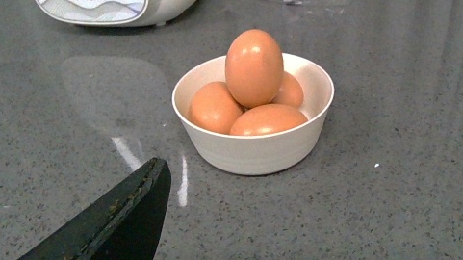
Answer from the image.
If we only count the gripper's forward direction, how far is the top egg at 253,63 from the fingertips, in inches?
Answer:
6.2 inches
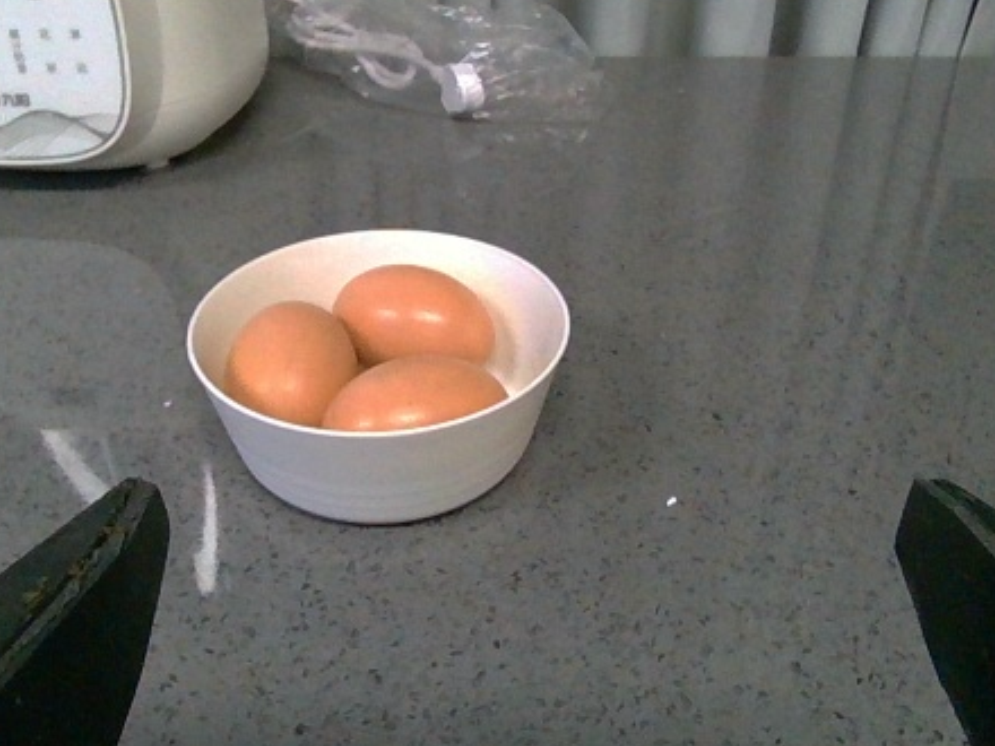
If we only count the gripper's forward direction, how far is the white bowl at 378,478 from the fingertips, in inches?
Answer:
4.5 inches
